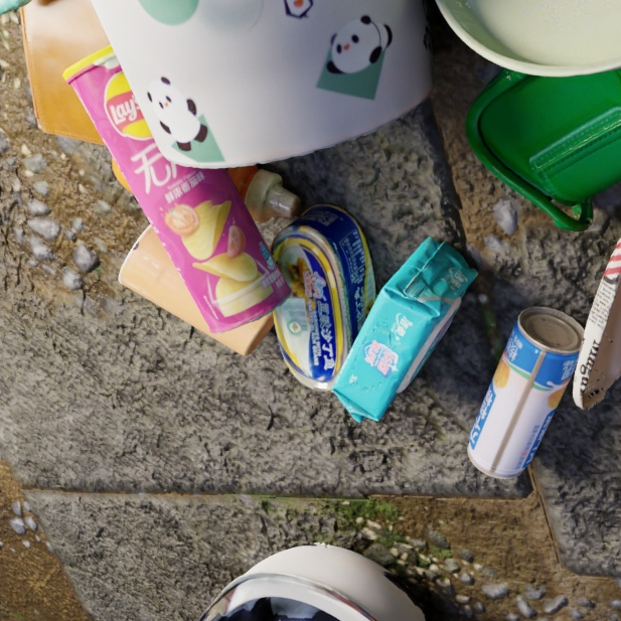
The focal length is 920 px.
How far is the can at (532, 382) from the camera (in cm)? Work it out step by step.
Edges: (561, 311), (490, 476)
True size parallel to the image plane ≈ 13.7 cm
Apparent size = sqrt((561 - 490)^2 + (476 - 311)^2) = 180 px
Depth = focal length * true size / apparent size = 920 * 13.7 / 180 = 70.0 cm
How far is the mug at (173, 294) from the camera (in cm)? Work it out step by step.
Edges: (129, 250), (258, 343)
True size parallel to the image plane ≈ 13.5 cm
Apparent size = sqrt((258 - 129)^2 + (343 - 250)^2) = 159 px
Depth = focal length * true size / apparent size = 920 * 13.5 / 159 = 78.1 cm
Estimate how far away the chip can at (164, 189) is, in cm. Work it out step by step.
Edges: (100, 49), (256, 320)
True size parallel to the image plane ≈ 22.7 cm
Apparent size = sqrt((256 - 100)^2 + (320 - 49)^2) = 313 px
Depth = focal length * true size / apparent size = 920 * 22.7 / 313 = 66.7 cm
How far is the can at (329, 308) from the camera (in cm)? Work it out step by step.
Edges: (320, 204), (328, 390)
True size parallel to the image plane ≈ 15.0 cm
Apparent size = sqrt((328 - 320)^2 + (390 - 204)^2) = 186 px
Depth = focal length * true size / apparent size = 920 * 15.0 / 186 = 74.2 cm
